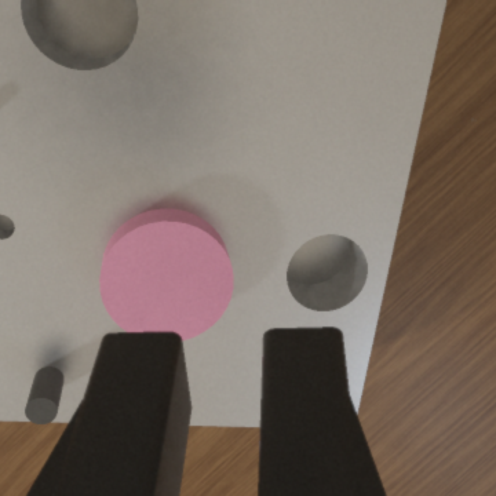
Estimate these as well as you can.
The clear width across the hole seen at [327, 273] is 3.1 cm.
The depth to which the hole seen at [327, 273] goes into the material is 2.6 cm.
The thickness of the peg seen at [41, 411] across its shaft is 1.0 cm.
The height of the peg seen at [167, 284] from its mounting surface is 1.4 cm.
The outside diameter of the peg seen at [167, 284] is 4.4 cm.
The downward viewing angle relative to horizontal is 68 degrees.
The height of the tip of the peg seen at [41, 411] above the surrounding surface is 2.1 cm.
